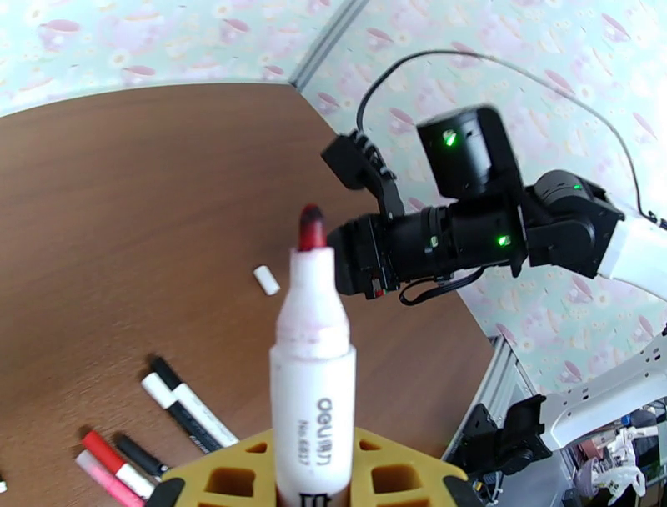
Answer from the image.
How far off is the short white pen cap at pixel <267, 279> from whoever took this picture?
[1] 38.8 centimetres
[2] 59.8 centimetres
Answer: [1]
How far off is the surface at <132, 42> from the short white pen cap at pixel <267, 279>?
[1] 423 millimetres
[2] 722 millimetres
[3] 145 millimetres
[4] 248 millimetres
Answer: [1]
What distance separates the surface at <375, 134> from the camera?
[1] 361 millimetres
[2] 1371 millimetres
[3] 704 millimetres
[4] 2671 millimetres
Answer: [3]
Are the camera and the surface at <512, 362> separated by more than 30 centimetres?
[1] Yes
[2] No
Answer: [1]
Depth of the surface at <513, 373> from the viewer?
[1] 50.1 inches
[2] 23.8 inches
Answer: [2]
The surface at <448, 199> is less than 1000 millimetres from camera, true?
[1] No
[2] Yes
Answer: [2]
